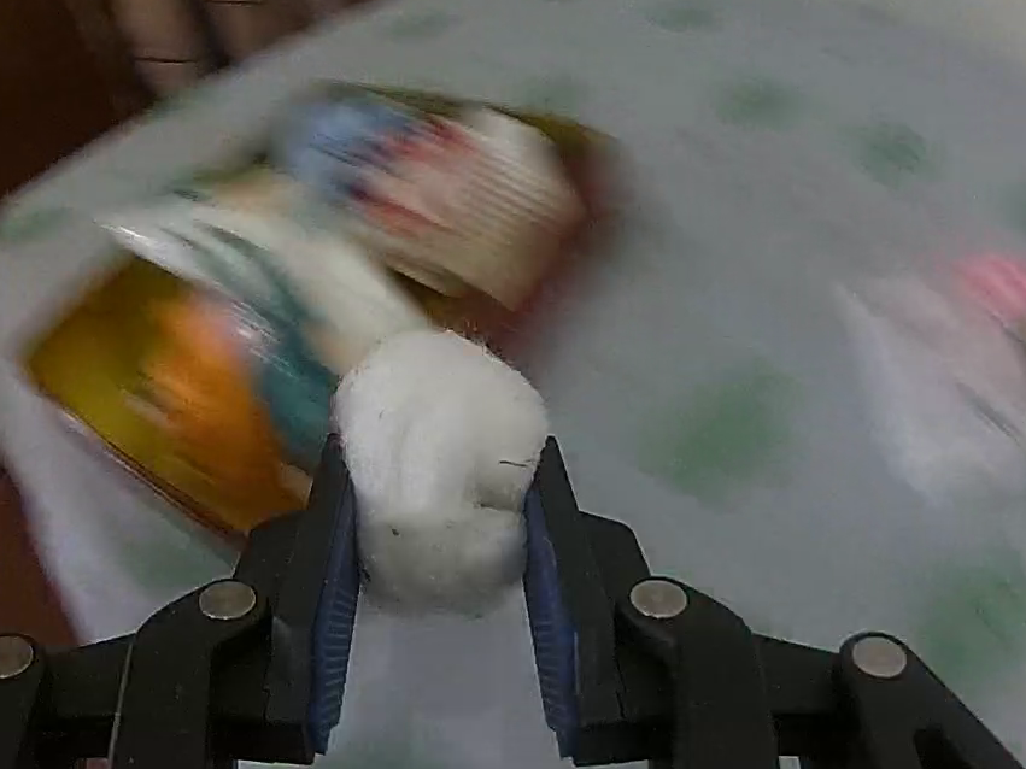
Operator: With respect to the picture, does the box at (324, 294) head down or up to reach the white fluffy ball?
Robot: Down
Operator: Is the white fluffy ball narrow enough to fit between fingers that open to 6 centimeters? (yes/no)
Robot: Yes
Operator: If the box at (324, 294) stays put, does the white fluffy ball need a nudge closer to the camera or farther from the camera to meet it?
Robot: Farther
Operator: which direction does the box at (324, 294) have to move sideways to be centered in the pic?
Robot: Right
